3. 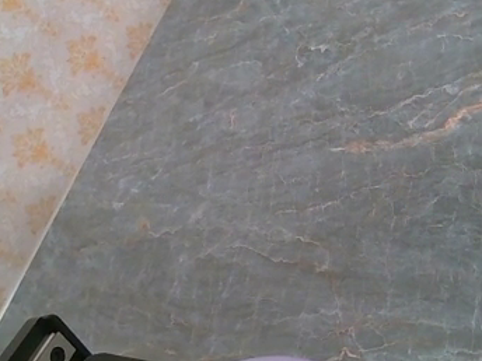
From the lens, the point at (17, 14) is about 0.695 m away.
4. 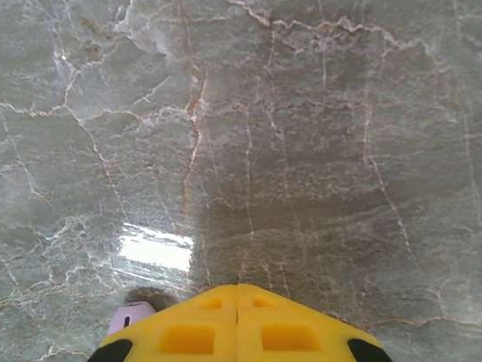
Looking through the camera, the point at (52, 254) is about 0.099 m away.
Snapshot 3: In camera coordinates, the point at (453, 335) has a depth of 0.322 m.
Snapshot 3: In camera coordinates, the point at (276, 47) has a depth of 0.560 m.
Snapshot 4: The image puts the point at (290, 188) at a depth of 0.082 m.
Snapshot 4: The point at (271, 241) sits 0.087 m from the camera.
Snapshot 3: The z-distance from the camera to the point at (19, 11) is 0.698 m.
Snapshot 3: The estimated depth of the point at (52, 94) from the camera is 0.740 m.
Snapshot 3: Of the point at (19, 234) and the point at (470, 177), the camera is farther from the point at (19, 234).
